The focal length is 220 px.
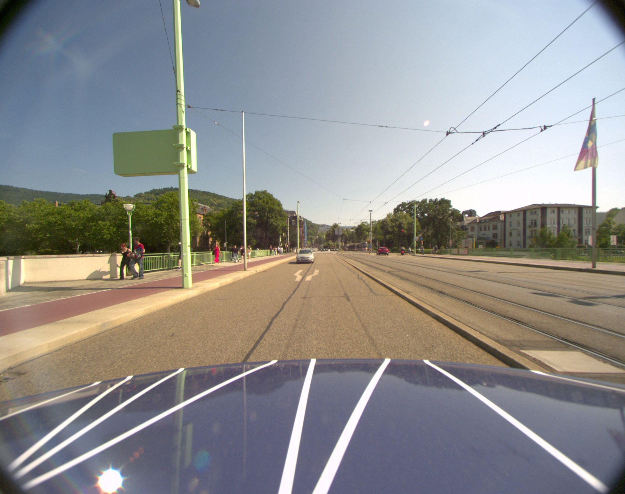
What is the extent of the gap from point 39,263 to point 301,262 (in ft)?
51.5

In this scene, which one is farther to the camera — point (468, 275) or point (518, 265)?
point (518, 265)

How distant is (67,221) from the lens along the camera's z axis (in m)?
45.7

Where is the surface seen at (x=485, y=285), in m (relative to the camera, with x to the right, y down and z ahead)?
(6.54, 1.39, 8.35)

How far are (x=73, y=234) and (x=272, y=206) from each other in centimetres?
4324

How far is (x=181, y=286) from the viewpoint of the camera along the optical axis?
348 inches

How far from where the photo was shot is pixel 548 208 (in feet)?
262

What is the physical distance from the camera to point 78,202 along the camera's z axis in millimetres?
48685

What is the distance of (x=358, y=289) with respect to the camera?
8.49m

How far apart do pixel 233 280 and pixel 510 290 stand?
1104 centimetres

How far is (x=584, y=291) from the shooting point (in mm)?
7106

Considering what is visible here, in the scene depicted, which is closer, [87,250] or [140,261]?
[140,261]

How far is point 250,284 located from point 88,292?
549cm

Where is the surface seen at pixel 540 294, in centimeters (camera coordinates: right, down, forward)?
(712, 140, 688)

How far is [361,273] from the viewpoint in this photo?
13001mm

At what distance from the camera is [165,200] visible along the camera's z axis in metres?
50.6

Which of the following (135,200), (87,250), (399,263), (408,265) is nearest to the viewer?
(408,265)

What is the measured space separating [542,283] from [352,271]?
855 centimetres

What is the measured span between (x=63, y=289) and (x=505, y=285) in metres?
16.5

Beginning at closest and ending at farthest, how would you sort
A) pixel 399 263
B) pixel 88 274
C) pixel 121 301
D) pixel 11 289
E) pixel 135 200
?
pixel 121 301 < pixel 11 289 < pixel 88 274 < pixel 399 263 < pixel 135 200

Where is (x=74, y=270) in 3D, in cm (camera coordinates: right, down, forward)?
(-992, 86, 911)

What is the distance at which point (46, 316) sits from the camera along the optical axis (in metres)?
4.97

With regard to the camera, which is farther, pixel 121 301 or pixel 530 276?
pixel 530 276
